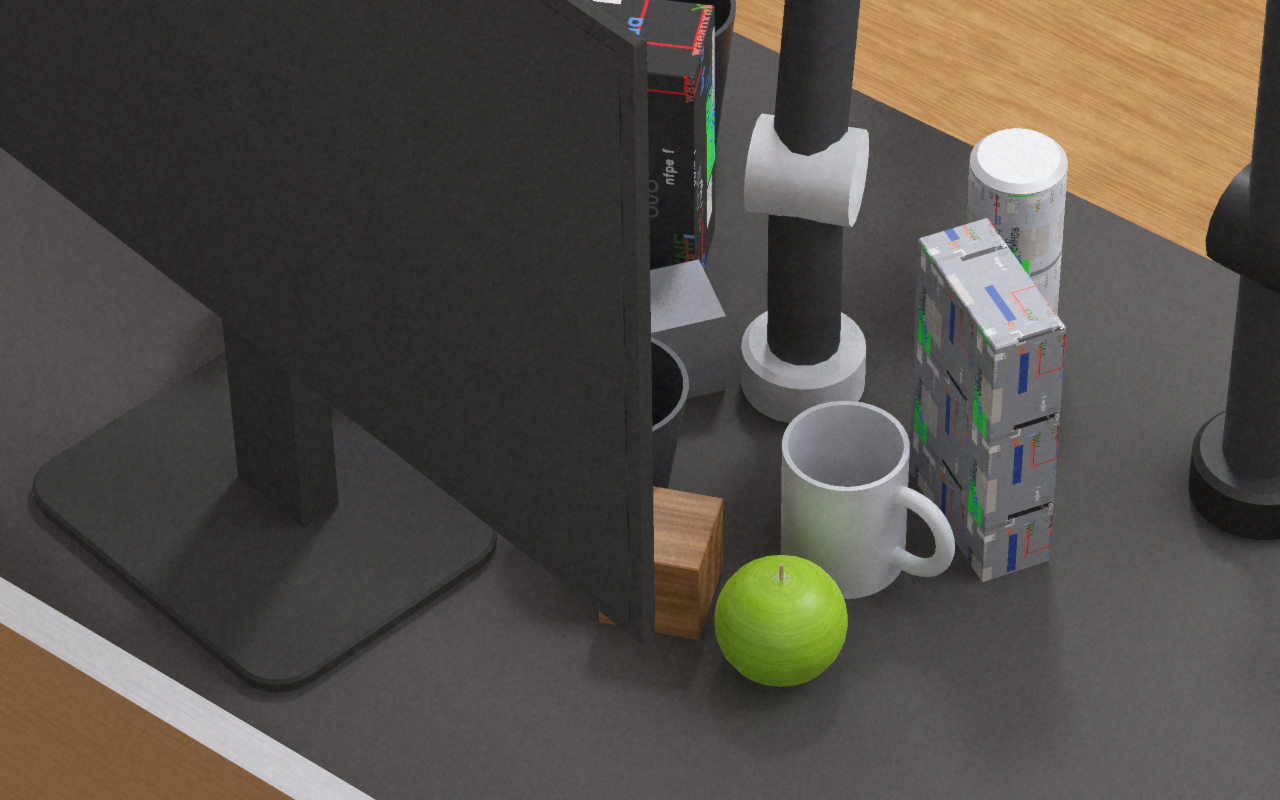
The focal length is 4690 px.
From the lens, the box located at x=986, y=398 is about 7.9 ft away.
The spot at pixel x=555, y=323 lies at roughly 7.2 ft from the camera.
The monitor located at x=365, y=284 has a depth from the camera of 7.6 ft.
